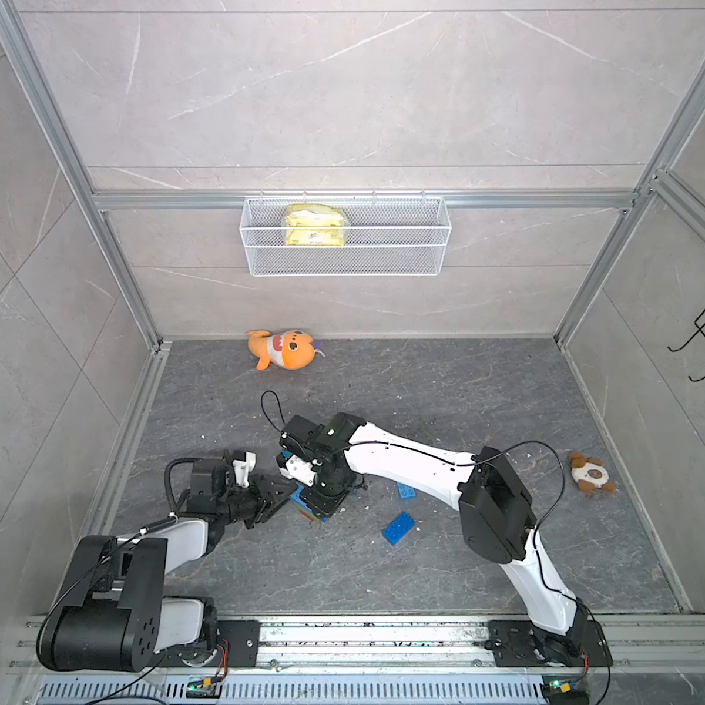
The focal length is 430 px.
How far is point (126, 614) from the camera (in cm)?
43.4
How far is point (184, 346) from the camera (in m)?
1.227
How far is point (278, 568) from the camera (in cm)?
83.7
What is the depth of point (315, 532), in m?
0.882
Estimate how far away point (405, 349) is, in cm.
121.2
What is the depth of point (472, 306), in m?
1.194
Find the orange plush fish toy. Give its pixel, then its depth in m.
(293, 350), 1.085 m
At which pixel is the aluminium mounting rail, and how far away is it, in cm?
(315, 637), 77.4 cm
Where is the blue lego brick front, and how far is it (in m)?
(399, 527), 0.868 m
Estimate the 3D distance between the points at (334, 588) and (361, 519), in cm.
14.5
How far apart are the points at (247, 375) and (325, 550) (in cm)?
50.7
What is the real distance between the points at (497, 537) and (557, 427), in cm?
64.0
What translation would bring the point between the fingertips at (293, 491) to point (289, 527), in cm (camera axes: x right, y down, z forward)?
-0.8, 7.8, 0.7
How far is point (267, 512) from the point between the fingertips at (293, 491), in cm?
8.9
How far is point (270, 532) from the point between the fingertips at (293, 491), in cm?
9.7
